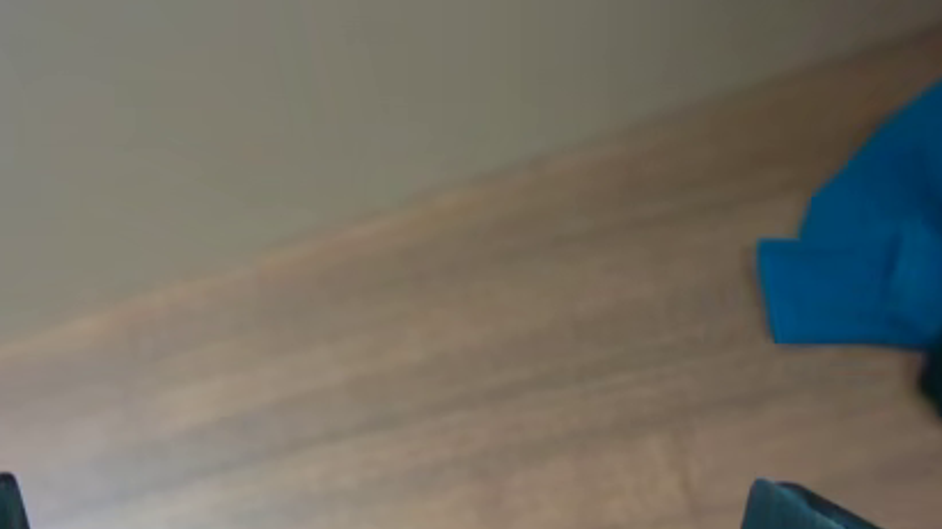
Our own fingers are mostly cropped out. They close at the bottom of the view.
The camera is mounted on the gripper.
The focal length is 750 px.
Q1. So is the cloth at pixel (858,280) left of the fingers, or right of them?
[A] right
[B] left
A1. A

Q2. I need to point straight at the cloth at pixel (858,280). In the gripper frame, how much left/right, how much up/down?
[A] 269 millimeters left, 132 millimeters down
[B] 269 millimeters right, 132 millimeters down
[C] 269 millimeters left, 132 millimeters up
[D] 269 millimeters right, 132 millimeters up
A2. B

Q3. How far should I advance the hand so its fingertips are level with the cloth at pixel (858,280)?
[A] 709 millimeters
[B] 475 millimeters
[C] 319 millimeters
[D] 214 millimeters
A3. C

